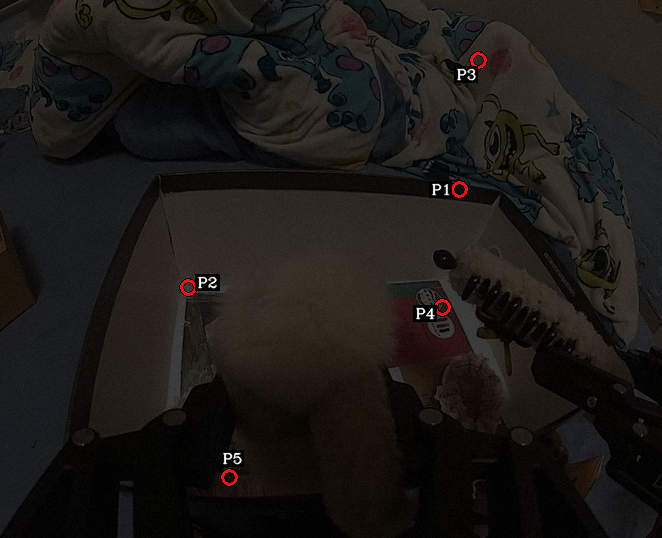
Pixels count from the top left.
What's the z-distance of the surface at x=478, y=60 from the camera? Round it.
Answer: 49 cm.
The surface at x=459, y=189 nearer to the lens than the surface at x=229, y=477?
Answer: No.
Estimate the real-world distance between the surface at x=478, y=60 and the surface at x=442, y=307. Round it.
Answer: 54 cm.
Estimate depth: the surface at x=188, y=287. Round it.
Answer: 28 cm.
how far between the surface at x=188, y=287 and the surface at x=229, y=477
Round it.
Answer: 18 cm.
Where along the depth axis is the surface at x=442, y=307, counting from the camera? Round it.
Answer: 31 cm.
